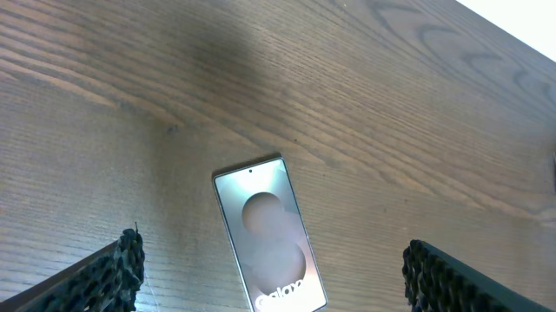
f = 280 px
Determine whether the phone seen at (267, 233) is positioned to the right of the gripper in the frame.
no
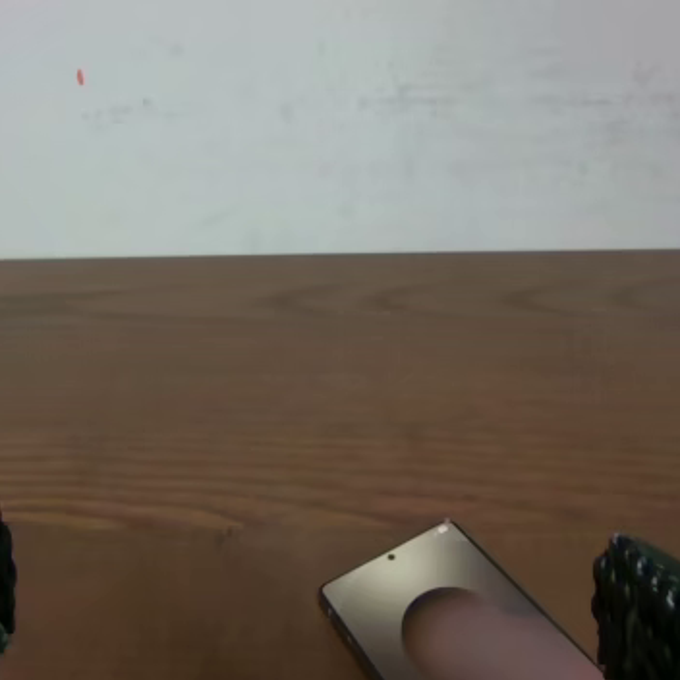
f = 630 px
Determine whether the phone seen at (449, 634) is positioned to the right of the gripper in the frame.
yes
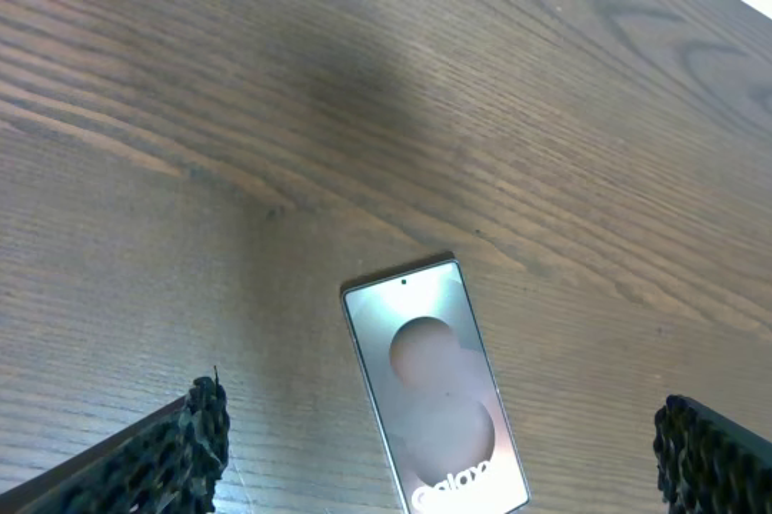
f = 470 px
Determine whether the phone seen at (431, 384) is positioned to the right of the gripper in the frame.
no
